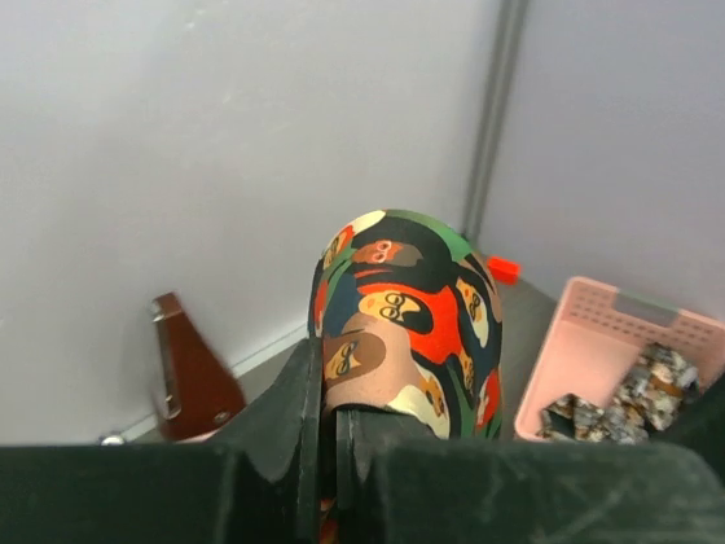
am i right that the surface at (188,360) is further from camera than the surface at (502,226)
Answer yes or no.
No.

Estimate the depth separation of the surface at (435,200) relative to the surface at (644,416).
20.9 cm.

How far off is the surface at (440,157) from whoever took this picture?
86.6 cm.

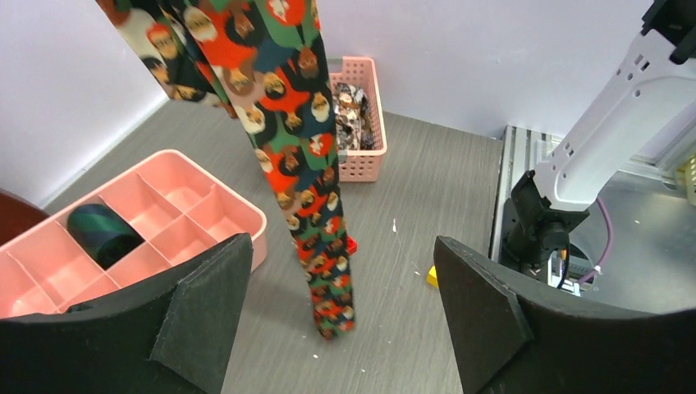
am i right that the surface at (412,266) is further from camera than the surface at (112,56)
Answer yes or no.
No.

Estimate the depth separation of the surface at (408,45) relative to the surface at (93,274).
19.1 cm.

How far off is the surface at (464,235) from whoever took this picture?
57.4 cm.

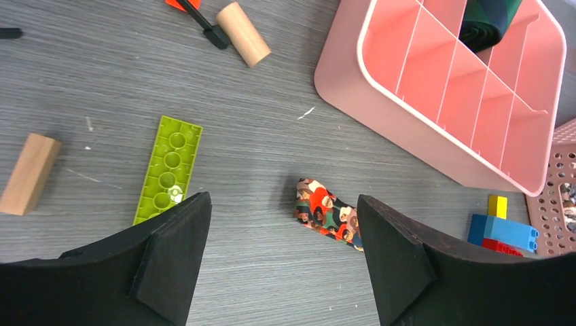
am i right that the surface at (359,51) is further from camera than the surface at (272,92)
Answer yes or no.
No.

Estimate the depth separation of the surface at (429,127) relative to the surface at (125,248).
18.6 cm.

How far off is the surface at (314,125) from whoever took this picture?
30.3 cm.

